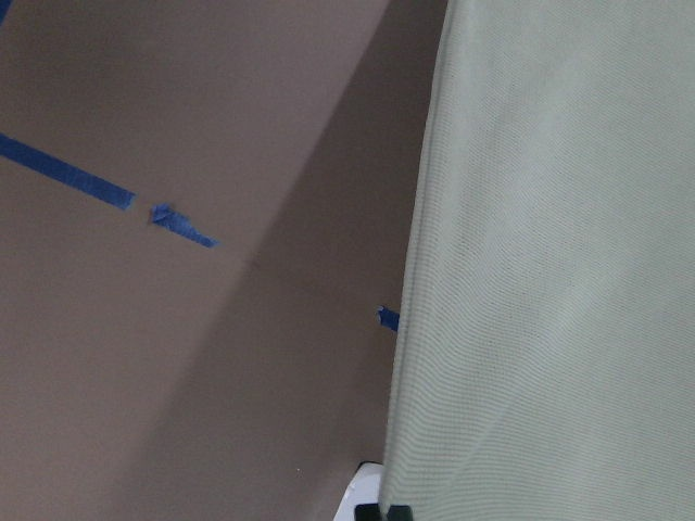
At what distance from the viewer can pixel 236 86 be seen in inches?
10.48

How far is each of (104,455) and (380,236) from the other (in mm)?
192

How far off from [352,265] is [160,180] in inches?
4.43

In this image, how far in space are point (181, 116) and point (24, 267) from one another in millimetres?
110

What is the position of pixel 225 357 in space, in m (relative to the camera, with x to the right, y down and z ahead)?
(-0.068, 0.052, 0.279)

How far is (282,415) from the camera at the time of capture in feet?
0.950

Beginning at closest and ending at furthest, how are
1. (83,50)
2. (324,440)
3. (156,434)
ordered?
(83,50), (156,434), (324,440)

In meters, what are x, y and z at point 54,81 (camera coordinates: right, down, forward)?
(-0.145, -0.090, 0.248)

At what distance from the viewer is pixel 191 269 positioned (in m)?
0.270

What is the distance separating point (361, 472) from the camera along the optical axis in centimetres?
30.2

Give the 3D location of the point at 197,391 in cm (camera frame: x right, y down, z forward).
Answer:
(-8.3, 7.0, 27.8)

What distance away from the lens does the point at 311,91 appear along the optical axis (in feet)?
0.901

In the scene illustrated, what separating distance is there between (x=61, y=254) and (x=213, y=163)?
0.090m

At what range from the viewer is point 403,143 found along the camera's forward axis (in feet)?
0.942

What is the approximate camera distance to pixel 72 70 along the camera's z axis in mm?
249

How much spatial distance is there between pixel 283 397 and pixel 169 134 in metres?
0.157

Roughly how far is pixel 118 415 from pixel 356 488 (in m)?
0.142

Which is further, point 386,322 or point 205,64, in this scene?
point 386,322

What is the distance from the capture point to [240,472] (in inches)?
11.33

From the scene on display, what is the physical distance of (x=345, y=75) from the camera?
277mm

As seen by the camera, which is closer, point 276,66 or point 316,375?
point 276,66

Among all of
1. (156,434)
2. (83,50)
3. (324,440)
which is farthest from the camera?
(324,440)
